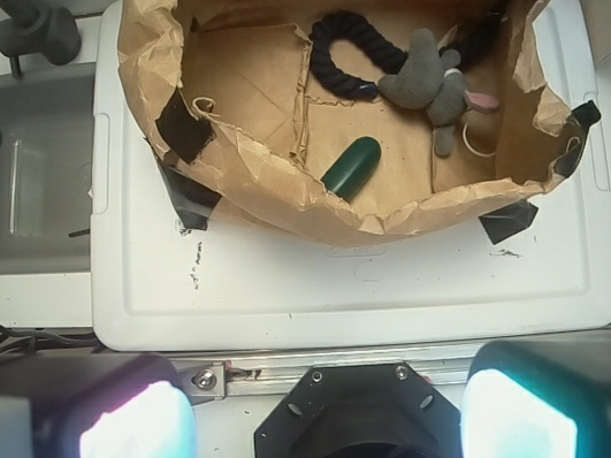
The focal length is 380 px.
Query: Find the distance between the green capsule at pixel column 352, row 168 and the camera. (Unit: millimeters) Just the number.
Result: 278
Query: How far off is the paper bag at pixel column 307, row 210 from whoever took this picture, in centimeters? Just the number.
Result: 16.5
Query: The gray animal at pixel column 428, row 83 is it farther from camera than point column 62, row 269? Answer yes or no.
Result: no
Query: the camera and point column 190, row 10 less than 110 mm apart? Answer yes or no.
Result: no
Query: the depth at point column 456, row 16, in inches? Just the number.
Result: 11.5
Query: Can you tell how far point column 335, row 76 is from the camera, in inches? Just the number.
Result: 11.4
